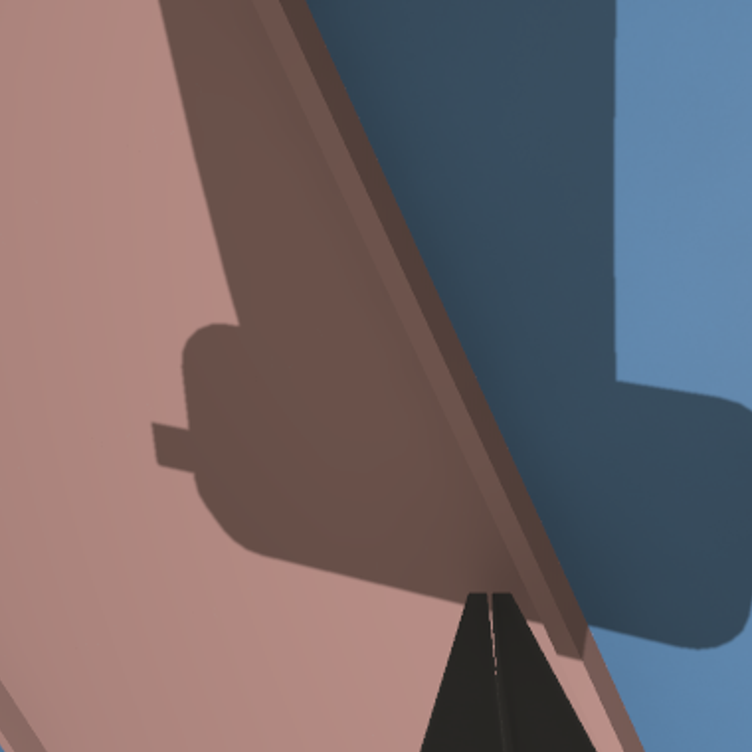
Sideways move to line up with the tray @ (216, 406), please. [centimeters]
From here, 6.4 centimeters left.
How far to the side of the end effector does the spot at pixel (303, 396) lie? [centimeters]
About 4.1 centimeters left, I think.
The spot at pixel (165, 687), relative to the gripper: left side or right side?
Left for the spot at pixel (165, 687).
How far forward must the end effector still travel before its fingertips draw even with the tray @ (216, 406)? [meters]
I'd say 0.022 meters.
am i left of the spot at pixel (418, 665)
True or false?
false
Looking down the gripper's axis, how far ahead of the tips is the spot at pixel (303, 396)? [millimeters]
14 millimeters ahead.
